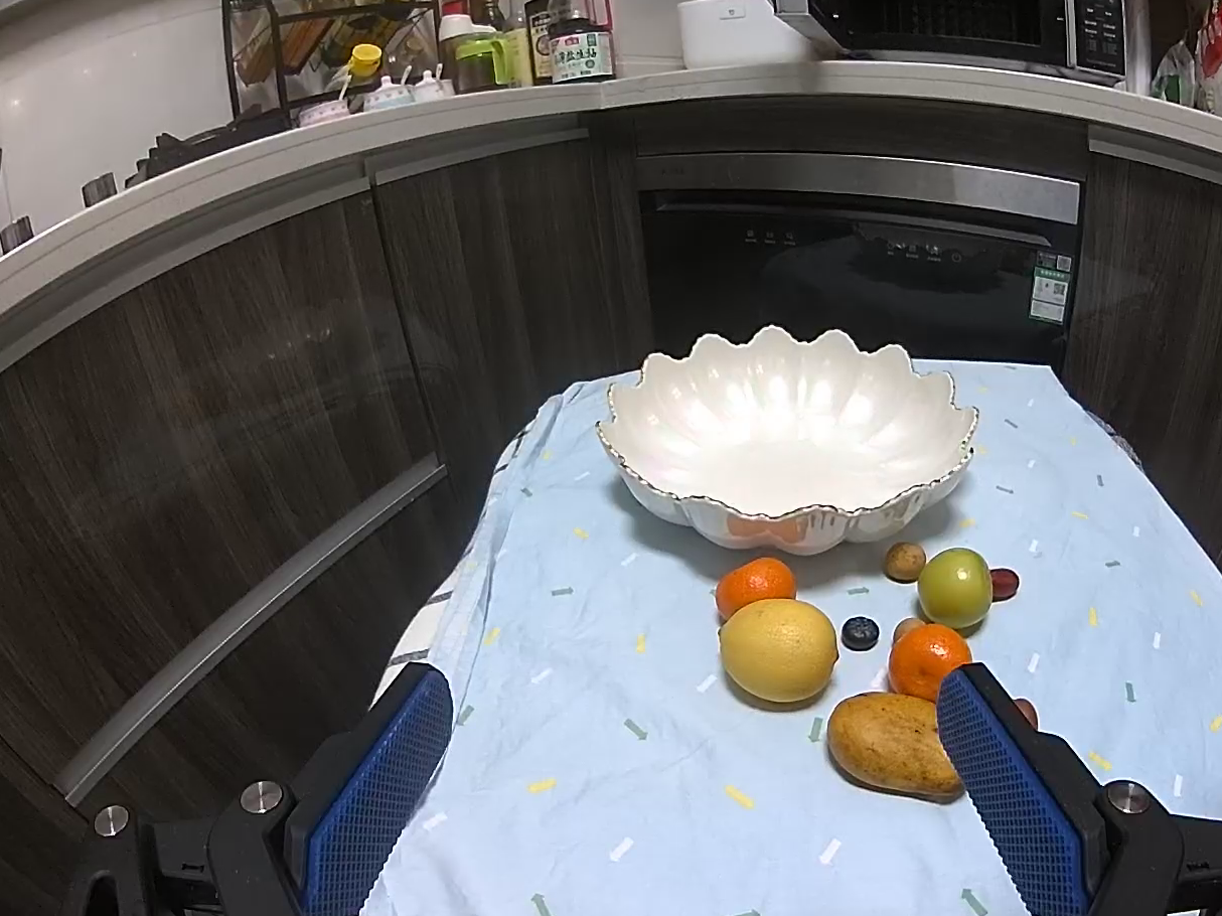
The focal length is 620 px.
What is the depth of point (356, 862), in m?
0.066
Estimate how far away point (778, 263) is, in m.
0.765
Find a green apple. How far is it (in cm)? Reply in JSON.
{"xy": [955, 585], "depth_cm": 32.5}
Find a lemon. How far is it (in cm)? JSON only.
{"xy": [777, 644], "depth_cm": 29.2}
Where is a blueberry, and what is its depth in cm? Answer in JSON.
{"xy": [861, 635], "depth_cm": 33.8}
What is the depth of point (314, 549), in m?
0.544
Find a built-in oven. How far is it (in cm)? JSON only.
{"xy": [939, 258], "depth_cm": 65.4}
